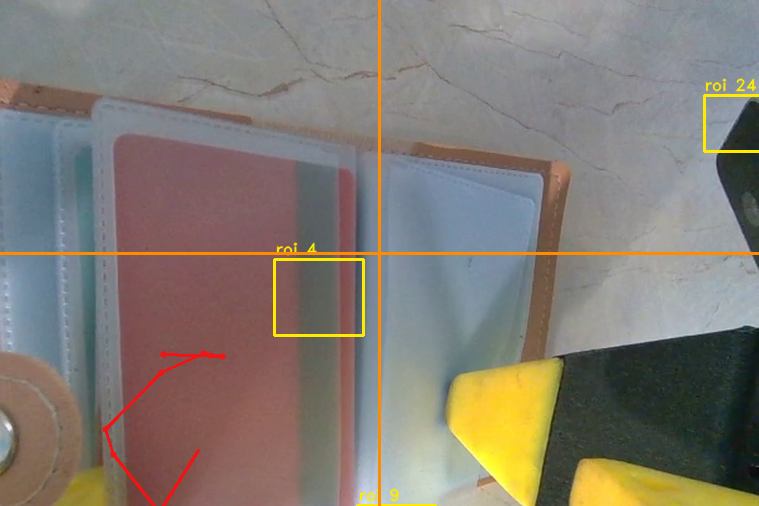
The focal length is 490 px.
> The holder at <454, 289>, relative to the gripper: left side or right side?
right
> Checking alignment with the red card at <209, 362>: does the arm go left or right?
left
